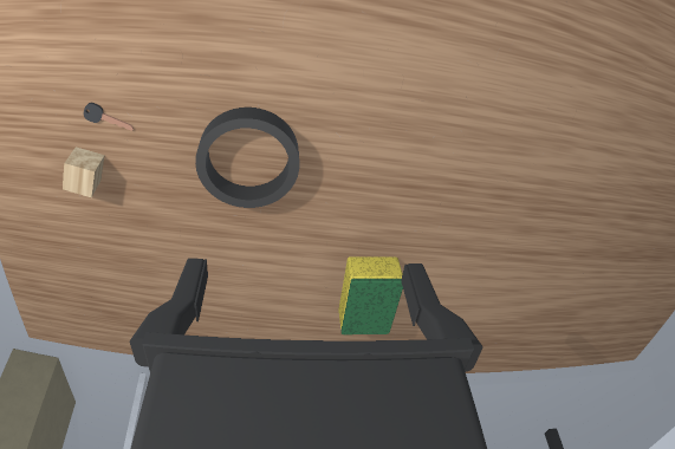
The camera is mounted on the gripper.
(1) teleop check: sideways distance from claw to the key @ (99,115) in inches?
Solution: left 7.2 inches
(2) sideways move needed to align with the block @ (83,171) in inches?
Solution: left 7.9 inches
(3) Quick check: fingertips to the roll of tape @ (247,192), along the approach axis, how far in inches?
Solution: 9.7 inches
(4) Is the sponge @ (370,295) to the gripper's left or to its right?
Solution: right
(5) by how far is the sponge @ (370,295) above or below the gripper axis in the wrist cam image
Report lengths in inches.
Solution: down 9.0 inches
